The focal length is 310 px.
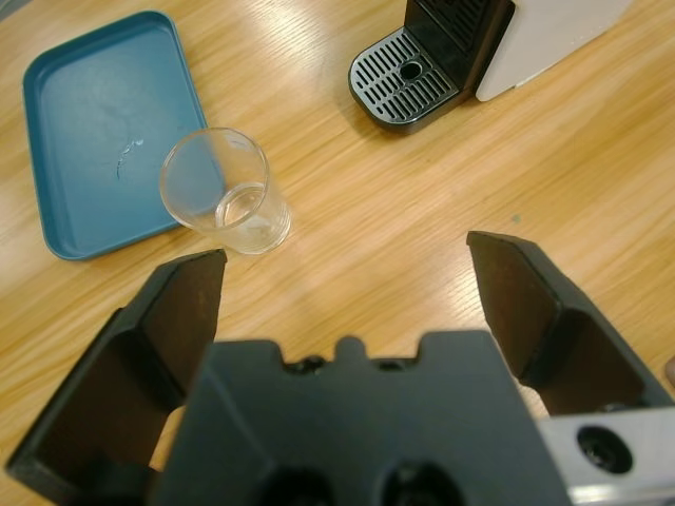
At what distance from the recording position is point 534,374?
8.4cm

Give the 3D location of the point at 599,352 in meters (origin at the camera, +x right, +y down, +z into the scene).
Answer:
(0.055, 0.017, 0.067)

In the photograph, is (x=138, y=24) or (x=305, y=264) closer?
(x=305, y=264)

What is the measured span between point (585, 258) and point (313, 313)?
0.238 metres

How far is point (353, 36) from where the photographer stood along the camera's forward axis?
0.313m

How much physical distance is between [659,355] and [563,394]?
27.1 cm

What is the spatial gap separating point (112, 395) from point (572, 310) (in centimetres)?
10.3

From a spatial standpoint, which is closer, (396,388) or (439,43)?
(396,388)

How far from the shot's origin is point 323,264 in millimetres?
276

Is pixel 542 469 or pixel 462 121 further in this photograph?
pixel 462 121

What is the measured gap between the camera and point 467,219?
27.7 cm

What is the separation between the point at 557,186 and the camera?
0.279 metres

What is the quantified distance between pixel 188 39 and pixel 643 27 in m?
0.472

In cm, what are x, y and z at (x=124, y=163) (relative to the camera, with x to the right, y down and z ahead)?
(-21.0, -10.5, 29.7)

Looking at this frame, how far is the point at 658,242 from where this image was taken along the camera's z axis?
0.266 metres

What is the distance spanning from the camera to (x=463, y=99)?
287 millimetres

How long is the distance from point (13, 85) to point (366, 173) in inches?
15.58

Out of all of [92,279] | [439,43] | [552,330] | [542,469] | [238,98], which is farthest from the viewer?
[238,98]

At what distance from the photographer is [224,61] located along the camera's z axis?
314 mm

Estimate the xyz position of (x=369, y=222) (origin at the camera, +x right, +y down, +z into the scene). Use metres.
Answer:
(0.022, -0.045, 0.281)

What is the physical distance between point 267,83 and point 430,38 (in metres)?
0.156

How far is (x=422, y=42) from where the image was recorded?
27.5 cm

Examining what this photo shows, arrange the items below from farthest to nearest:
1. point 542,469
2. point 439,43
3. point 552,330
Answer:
point 439,43 → point 552,330 → point 542,469
